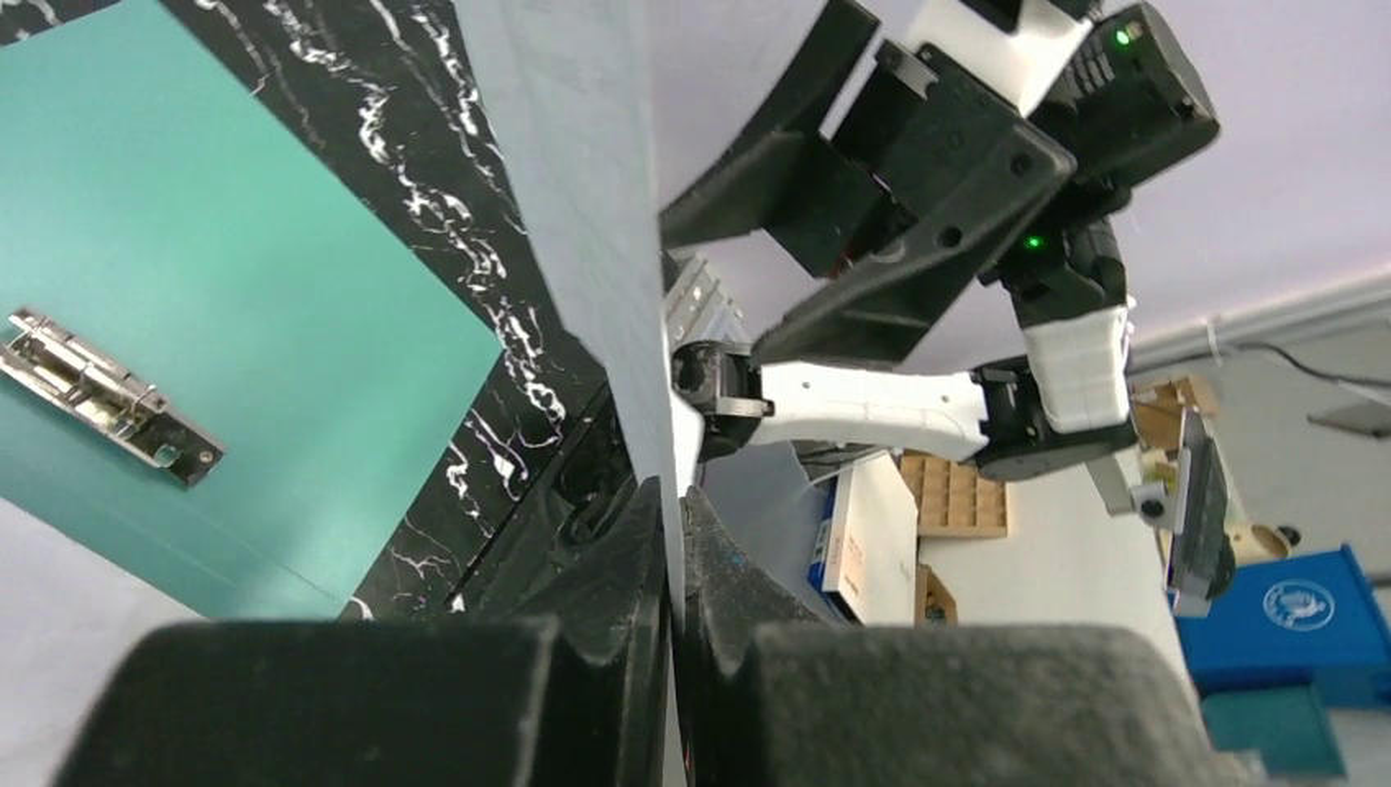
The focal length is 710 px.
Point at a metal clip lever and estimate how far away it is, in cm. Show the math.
Pixel: (54, 364)
Edges: (90, 425), (126, 370)
Span in pixels = √((126 - 90)² + (425 - 370)²) = 66 px
Actual span ≈ 3.0 cm
Distance = focal length × actual span / span in pixels = 710 × 3.0 / 66 = 32.3 cm
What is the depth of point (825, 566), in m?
0.84
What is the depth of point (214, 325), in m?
0.39
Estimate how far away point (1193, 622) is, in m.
2.21
